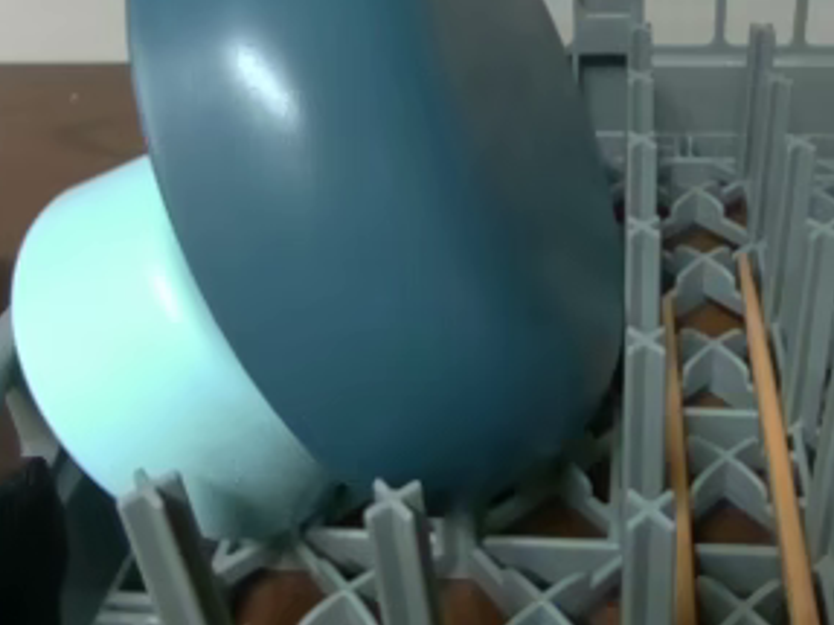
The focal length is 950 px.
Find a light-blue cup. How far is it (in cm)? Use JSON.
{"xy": [149, 402], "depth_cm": 22.4}
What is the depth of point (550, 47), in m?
0.290
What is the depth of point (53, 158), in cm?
52.5
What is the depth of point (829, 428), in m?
0.248
